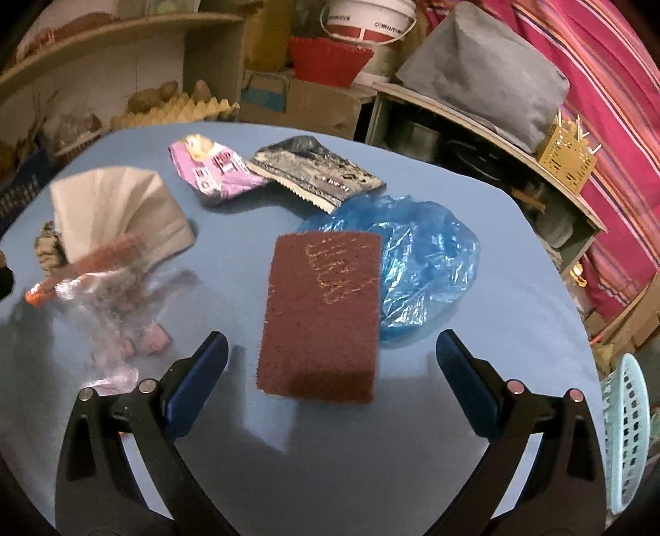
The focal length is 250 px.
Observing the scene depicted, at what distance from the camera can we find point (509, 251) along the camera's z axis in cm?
23.2

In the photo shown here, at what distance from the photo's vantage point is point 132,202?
0.116 metres

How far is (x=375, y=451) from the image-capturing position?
0.318 ft

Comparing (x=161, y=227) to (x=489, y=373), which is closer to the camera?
(x=489, y=373)

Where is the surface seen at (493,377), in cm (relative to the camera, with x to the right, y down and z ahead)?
(5.8, 4.1, 7.0)

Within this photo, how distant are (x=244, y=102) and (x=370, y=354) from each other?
715mm

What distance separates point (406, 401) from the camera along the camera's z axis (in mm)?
117

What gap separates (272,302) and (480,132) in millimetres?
604

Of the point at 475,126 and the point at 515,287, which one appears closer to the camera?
the point at 515,287

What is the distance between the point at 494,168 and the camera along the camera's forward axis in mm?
597

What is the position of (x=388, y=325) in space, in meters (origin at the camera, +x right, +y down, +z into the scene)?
(0.029, 0.030, 0.120)

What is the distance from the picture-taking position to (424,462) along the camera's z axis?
0.306 feet

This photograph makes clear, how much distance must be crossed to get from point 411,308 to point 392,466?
8.3 centimetres

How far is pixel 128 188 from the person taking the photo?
0.382 ft

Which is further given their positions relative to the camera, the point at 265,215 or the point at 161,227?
the point at 265,215

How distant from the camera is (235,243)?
0.168m

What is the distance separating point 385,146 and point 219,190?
658 millimetres

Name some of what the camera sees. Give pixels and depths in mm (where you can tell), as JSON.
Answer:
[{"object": "light green basket", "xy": [627, 433]}, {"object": "blue plastic bag", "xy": [421, 256], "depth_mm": 132}]
